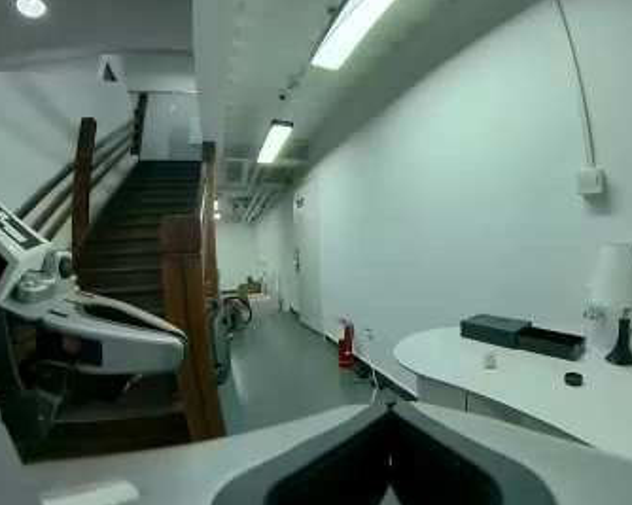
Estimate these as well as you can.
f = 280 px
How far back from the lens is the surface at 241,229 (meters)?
5.200 meters.
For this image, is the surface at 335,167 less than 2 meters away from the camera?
No.
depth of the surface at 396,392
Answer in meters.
1.908 meters.
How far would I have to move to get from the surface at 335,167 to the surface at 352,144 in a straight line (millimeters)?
424 millimeters.
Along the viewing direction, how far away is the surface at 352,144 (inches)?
95.2 inches.
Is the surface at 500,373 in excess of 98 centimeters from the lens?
No.
